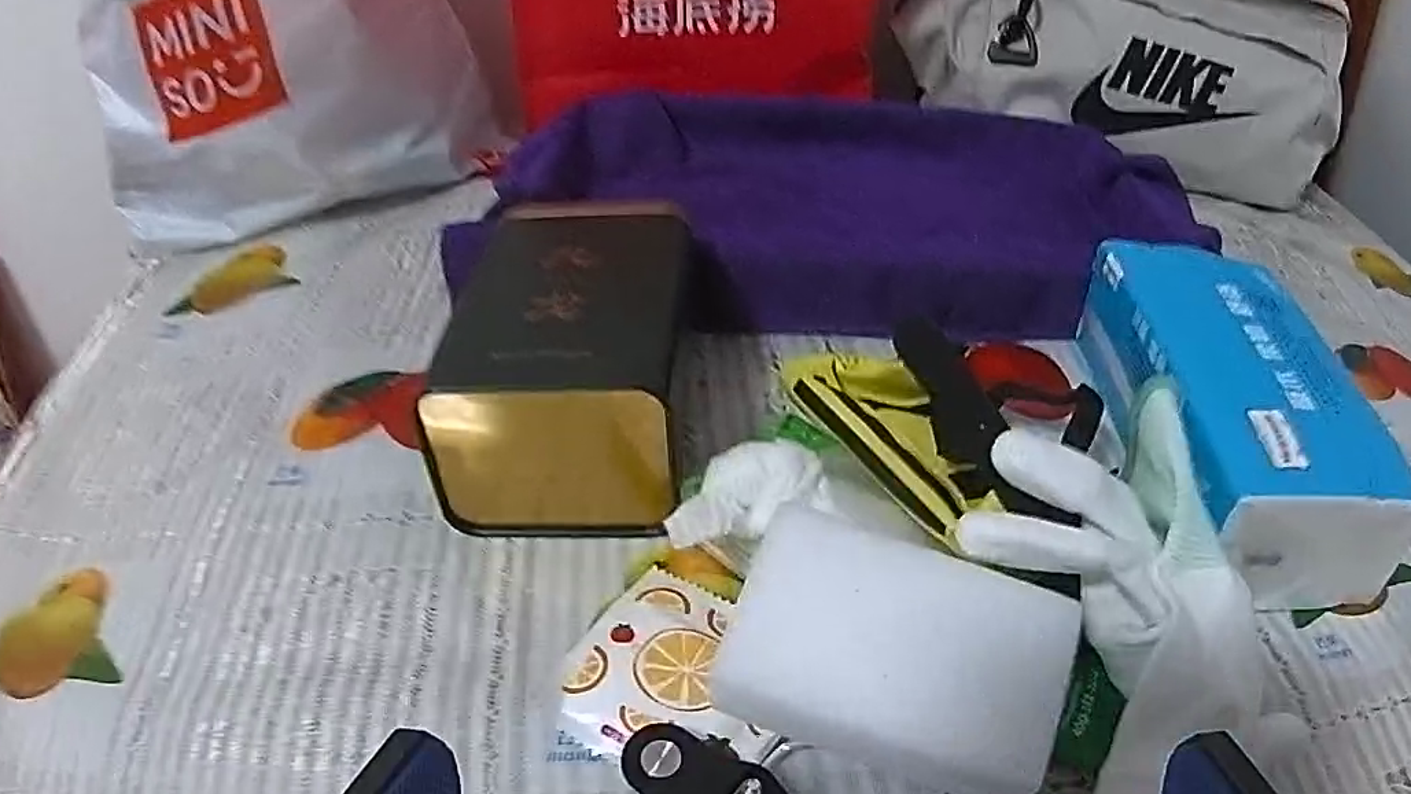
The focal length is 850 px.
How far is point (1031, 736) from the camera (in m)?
0.184
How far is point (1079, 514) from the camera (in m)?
0.228
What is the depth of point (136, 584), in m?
0.239
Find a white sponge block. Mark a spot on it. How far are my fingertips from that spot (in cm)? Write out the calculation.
Where the fingertips would meet: pixel (812, 717), depth ≈ 13.1 cm
White sponge block: pixel (914, 661), depth ≈ 18.9 cm
Ahead = object depth − fingertip depth = 18.9 − 13.1 = 5.8 cm
Right of the fingertips ≈ 2.3 cm
Down from the fingertips ≈ 0.2 cm
Straight-line distance = √(ahead² + right² + down²) = √(5.8² + 2.3² + 0.2²) = 6.2 cm
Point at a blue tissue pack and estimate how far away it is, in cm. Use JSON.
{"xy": [1311, 493], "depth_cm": 22.9}
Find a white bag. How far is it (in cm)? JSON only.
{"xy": [1212, 72], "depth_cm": 47.9}
